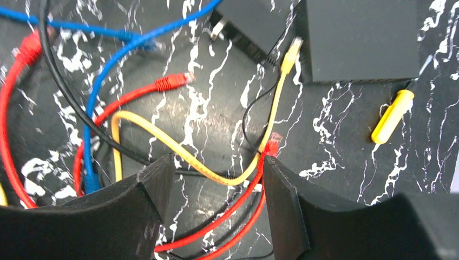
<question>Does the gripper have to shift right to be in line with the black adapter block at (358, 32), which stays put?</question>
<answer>Yes</answer>
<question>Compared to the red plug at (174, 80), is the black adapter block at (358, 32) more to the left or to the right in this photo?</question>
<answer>Right</answer>
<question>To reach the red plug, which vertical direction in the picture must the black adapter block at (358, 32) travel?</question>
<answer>Down</answer>
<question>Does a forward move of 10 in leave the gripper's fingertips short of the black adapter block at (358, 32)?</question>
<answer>No</answer>
